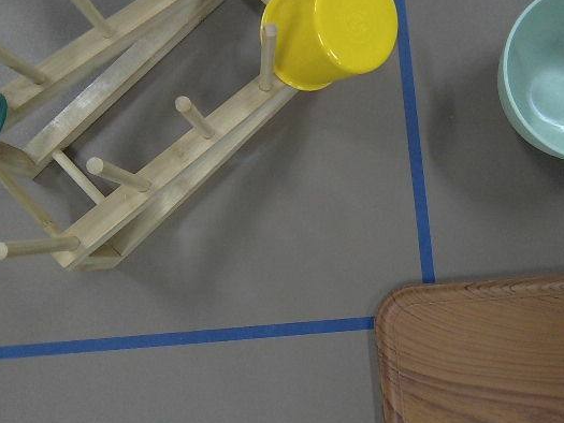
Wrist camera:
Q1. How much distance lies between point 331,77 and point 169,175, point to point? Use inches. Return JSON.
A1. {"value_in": 5.0}

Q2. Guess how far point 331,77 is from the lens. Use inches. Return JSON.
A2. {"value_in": 13.1}

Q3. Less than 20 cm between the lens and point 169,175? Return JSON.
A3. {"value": false}

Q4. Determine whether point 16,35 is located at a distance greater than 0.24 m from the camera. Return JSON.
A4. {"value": true}

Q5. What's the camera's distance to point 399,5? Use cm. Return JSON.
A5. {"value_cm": 41.6}

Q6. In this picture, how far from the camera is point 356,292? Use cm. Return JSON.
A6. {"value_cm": 39.8}

